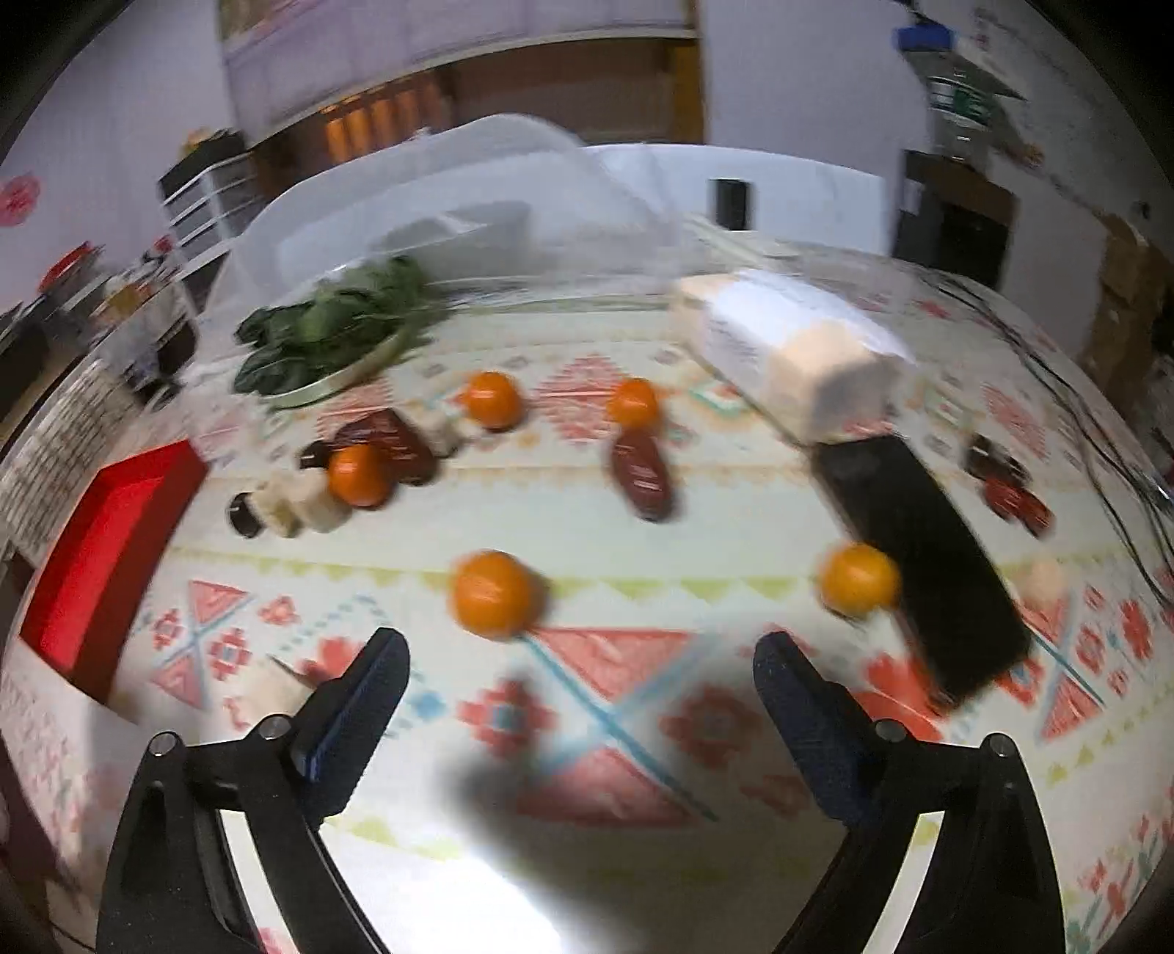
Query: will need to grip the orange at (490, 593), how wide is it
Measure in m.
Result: 0.035 m or so.
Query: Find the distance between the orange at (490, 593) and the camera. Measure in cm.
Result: Around 16.7 cm.
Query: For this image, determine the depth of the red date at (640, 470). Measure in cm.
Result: About 20.7 cm from the camera.
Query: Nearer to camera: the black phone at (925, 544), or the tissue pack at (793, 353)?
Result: Should be the black phone.
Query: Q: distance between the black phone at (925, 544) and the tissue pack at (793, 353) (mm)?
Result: That's roughly 121 mm.
